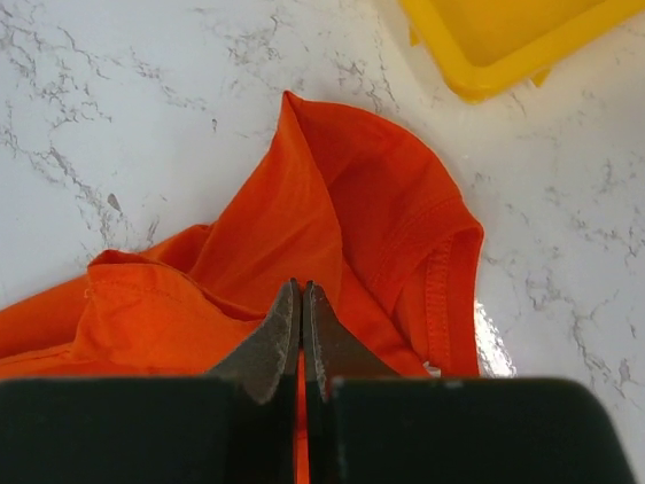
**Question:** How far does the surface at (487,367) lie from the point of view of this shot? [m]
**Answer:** Depth: 0.253 m.

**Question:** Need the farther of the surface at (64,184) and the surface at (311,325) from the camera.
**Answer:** I'd go with the surface at (64,184).

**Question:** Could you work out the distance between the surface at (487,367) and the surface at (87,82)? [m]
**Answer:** Approximately 0.340 m.

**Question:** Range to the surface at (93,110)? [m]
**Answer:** Its depth is about 0.327 m.

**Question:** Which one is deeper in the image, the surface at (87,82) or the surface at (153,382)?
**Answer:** The surface at (87,82) is further.

